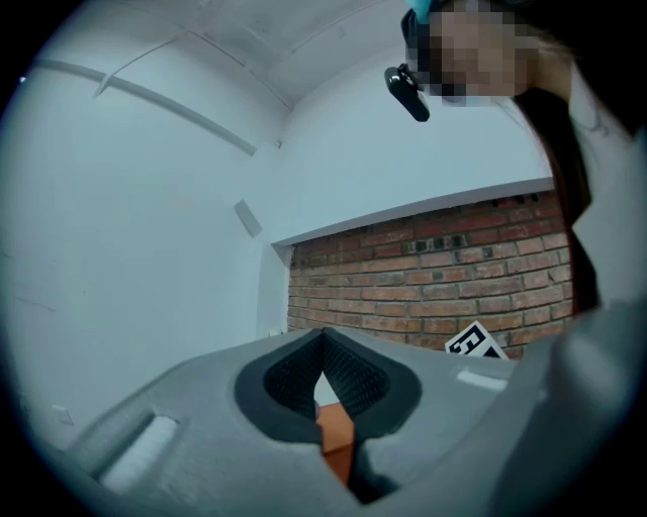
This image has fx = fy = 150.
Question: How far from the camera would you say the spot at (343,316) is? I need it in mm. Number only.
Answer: 663

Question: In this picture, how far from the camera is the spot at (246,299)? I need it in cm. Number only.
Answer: 81.9

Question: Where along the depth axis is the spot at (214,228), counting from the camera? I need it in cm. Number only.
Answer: 74.1

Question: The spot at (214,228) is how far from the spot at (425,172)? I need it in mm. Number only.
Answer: 1010

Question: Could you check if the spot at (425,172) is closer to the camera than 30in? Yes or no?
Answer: yes

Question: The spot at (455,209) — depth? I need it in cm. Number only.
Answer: 45.8

